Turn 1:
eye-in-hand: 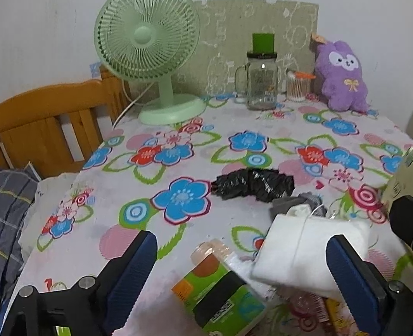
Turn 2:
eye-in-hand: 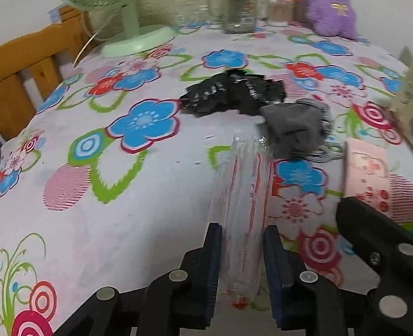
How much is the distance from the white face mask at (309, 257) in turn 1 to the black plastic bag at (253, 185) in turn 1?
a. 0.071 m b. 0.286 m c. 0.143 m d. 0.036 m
c
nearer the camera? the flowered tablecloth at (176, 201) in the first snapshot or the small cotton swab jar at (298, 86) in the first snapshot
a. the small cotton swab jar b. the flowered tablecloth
b
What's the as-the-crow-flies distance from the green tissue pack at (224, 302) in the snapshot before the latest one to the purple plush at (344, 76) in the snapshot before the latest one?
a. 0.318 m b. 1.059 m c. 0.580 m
c
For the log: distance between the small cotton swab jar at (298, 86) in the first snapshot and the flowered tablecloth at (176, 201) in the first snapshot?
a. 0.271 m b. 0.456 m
b
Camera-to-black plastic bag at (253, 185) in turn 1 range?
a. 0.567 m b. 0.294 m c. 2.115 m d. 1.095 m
b
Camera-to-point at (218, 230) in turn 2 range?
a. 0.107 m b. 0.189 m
a
